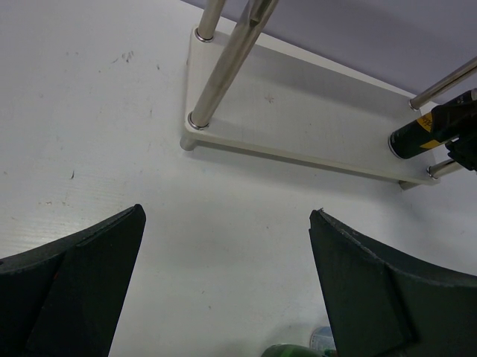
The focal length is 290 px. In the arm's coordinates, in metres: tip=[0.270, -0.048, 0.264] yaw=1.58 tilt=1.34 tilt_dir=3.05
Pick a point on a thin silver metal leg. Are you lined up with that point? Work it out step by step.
Thin silver metal leg: at (256, 15)
Going straight down, the gripper lands at: (152, 273)
Offset right in the picture ≈ 0.023 m
Offset up in the picture ≈ 0.176 m
Picture right, in the arm's axes = (cos(yaw), sin(yaw)) = (cos(1.58), sin(1.58)) = (-0.009, 1.000)
Picture up, in the arm's axes = (-sin(yaw), cos(yaw)) = (-1.000, -0.009)
Move = offset right × picture right + offset up × picture up = 0.023 × (-0.009, 1.000) + 0.176 × (-1.000, -0.009) = (-0.176, 0.021) m
Goal = tip + move = (0.270, -0.048) + (-0.176, 0.021) = (0.094, -0.027) m
Distance to move = √((-0.176)² + 0.021²) = 0.177 m
Lined up (within 0.02 m)? 0.177 ≥ 0.02, so no
